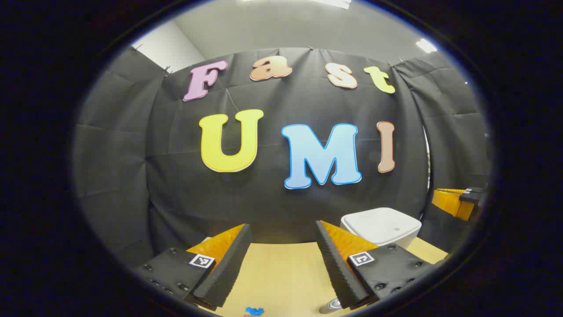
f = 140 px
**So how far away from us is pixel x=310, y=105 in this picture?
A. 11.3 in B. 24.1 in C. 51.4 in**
B

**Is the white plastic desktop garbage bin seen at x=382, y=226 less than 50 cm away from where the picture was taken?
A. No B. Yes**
B

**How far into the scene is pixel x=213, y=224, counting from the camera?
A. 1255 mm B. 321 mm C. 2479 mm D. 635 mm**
D

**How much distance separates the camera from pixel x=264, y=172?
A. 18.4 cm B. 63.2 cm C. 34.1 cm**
B

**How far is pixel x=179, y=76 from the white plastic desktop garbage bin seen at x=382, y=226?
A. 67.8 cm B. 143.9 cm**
B

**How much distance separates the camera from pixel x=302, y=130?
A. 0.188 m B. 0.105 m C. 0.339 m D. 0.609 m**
D

